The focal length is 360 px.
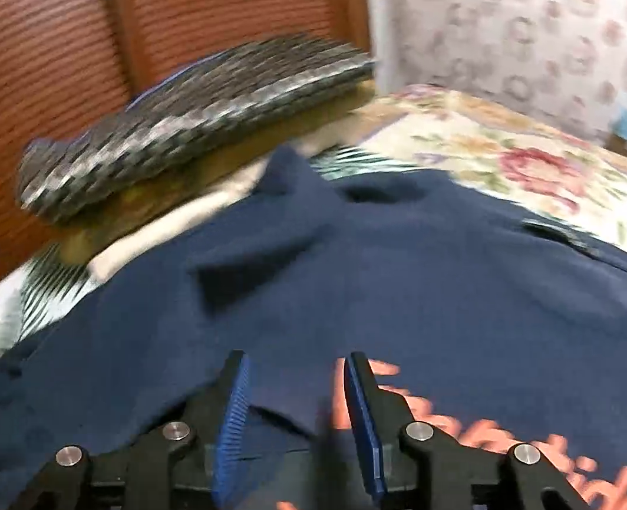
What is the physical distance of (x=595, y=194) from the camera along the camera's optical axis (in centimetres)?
68.4

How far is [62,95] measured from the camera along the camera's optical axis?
646mm

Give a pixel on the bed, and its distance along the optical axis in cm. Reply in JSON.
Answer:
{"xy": [506, 151], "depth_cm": 84.7}

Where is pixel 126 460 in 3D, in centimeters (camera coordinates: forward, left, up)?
(6.5, 4.0, -4.4)

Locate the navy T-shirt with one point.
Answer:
(447, 293)

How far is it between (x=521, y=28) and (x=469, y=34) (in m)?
0.298

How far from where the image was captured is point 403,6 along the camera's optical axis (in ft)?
5.691

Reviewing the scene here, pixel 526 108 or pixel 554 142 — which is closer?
pixel 554 142

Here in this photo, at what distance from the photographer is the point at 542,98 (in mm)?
1469

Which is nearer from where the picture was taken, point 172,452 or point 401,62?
point 172,452

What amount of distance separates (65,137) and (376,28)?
5.960 ft

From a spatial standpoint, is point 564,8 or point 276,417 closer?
point 276,417

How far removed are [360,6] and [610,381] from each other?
2008mm

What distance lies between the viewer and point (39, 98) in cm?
60.8

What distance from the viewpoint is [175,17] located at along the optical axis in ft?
2.487

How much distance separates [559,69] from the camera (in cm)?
132.4

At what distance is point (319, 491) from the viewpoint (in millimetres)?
106

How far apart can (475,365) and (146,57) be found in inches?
36.70

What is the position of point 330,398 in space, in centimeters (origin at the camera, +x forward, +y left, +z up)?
(13.8, -0.7, -5.5)
